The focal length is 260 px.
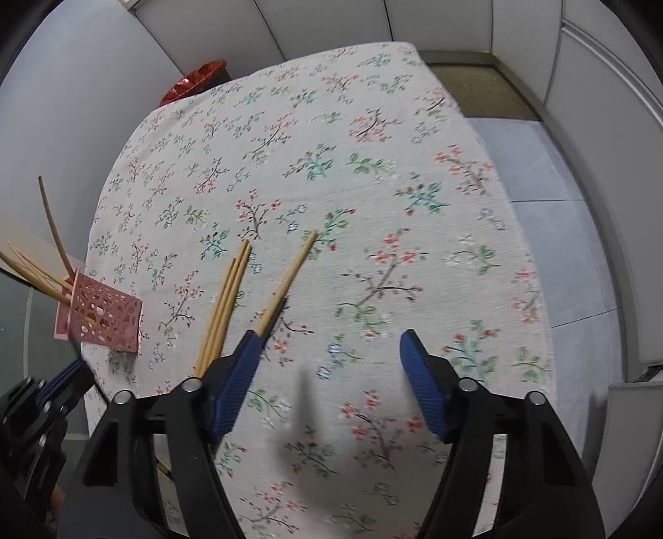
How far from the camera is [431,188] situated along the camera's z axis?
0.19 m

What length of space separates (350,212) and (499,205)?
0.12 m

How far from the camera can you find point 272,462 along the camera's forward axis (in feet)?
0.49

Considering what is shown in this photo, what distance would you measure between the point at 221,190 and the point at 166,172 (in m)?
0.16

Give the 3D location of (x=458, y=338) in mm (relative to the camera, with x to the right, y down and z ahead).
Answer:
(82, 43, 147)

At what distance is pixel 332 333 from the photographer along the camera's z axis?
0.17m

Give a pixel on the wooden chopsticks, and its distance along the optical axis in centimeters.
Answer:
(232, 290), 20.8 centimeters

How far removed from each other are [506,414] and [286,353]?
0.15m

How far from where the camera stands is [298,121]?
0.26 metres

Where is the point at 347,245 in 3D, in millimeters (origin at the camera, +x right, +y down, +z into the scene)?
(12, -20, 194)

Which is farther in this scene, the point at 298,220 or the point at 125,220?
the point at 125,220

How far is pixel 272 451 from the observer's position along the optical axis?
153mm

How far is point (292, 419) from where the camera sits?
159mm

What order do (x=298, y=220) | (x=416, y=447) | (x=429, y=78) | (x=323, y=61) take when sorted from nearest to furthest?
(x=416, y=447) → (x=298, y=220) → (x=429, y=78) → (x=323, y=61)

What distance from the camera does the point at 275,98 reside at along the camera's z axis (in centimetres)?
29.4

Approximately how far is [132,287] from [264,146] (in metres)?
0.25

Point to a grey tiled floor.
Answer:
(551, 231)

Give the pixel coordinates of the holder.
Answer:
(103, 314)

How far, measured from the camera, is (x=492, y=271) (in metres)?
0.15

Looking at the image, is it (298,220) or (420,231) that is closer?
(420,231)
